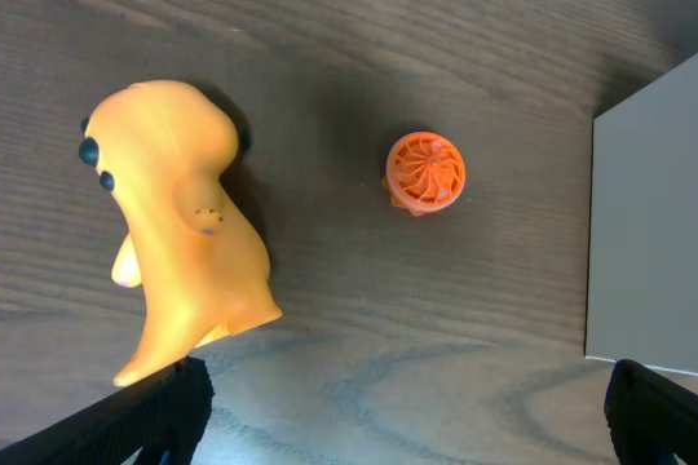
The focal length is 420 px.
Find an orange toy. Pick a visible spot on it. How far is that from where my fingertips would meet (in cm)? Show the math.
Where the fingertips would meet: at (398, 381), depth: about 9.5 cm
Orange toy: at (159, 146), depth: about 19.6 cm
Ahead = object depth - fingertip depth = 19.6 - 9.5 = 10.1 cm
Right of the fingertips: about -11.4 cm
Down from the fingertips: about -7.5 cm
Straight-line distance = sqrt(ahead^2 + right^2 + down^2) = sqrt(10.1^2 + (-11.4)^2 + (-7.5)^2) = 17.0 cm
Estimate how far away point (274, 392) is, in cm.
24.4
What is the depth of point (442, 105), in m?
0.30
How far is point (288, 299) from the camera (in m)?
0.26
